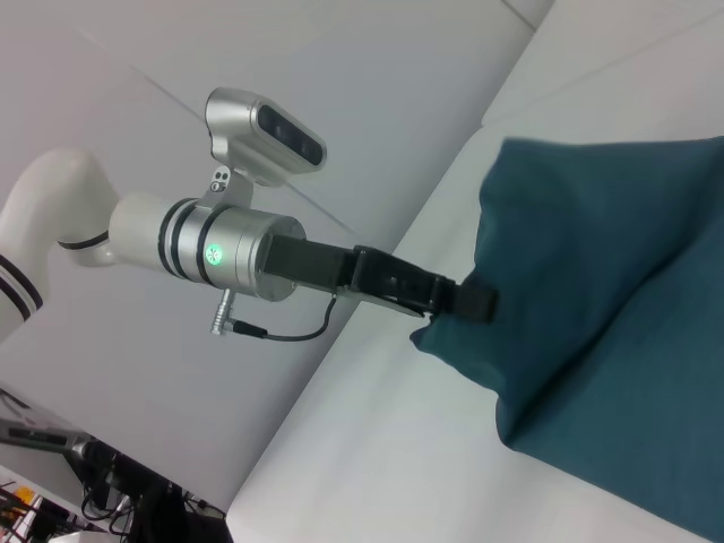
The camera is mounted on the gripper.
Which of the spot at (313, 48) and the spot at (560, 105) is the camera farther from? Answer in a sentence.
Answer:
That would be the spot at (313, 48).
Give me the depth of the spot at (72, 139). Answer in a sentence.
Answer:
It's about 83.1 cm away.
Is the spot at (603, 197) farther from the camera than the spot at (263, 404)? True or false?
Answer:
False
